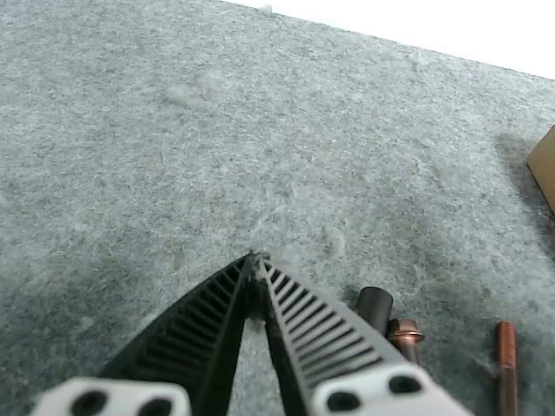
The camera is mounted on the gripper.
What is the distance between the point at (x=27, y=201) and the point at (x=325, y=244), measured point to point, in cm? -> 16.2 cm.
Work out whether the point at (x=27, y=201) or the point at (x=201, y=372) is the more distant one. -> The point at (x=27, y=201).
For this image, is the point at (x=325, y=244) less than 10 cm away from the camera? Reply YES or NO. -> NO.
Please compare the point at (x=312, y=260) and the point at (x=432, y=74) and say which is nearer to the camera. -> The point at (x=312, y=260).
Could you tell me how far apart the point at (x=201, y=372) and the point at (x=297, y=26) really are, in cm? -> 37.2 cm.
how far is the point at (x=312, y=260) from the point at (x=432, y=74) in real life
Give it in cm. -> 25.7 cm.
